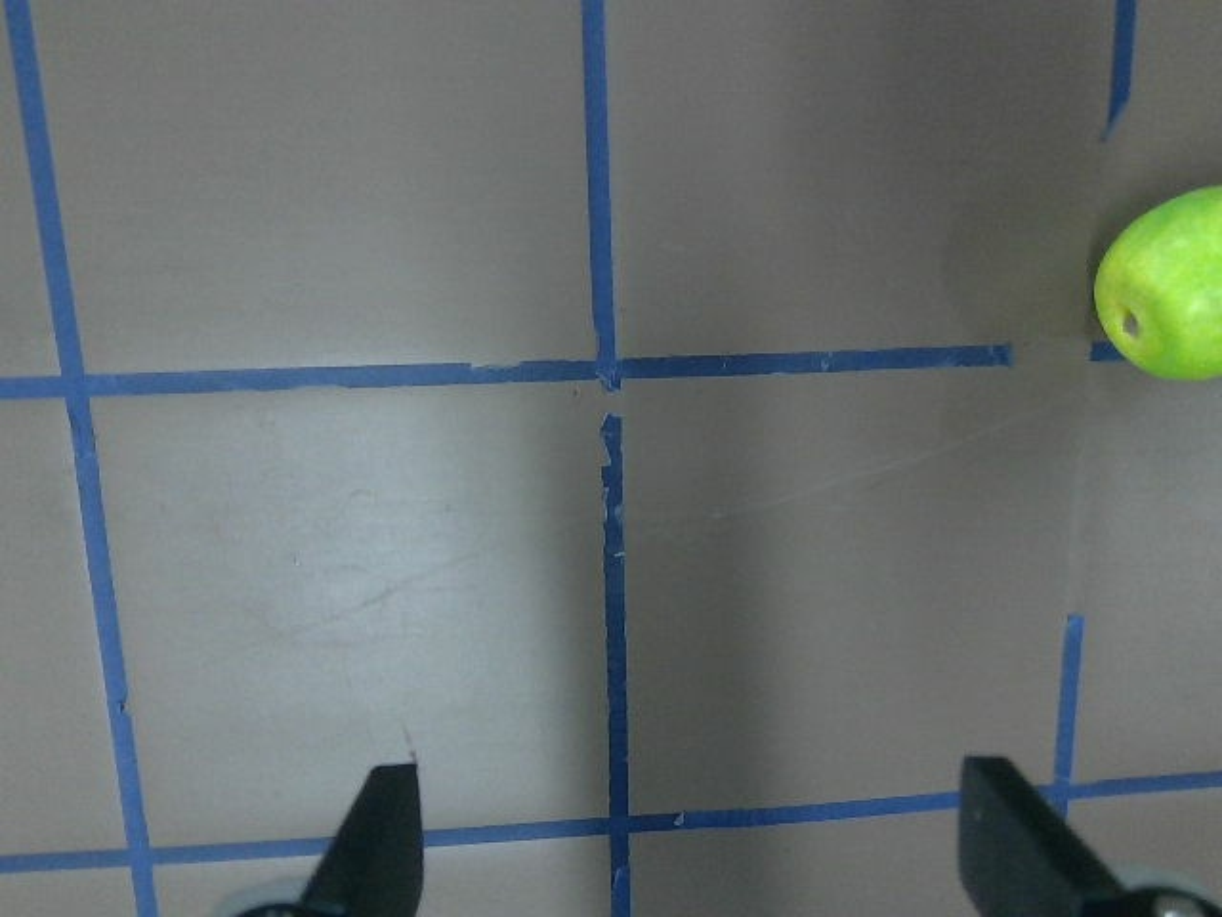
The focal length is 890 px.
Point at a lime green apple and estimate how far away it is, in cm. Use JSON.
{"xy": [1159, 272], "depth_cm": 37.0}
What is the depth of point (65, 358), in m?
0.394
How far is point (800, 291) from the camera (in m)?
0.415
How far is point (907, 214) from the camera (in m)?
0.412
